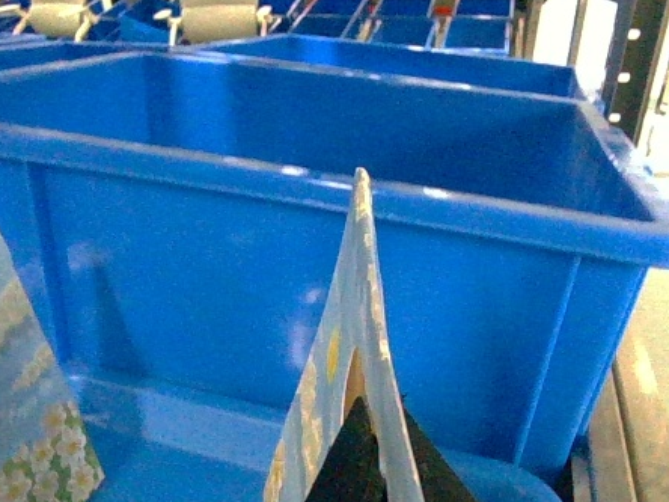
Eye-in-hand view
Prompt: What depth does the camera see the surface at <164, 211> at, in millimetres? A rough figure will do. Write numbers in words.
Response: Three hundred twenty-two millimetres

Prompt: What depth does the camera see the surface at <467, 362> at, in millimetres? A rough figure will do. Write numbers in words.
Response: Three hundred fourteen millimetres

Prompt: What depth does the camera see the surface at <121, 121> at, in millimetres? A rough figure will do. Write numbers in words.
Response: Six hundred forty-one millimetres

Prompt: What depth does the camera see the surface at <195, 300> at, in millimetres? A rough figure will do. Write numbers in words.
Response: Three hundred forty-two millimetres

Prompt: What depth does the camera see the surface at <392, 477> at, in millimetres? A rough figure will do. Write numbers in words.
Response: Seventy-eight millimetres

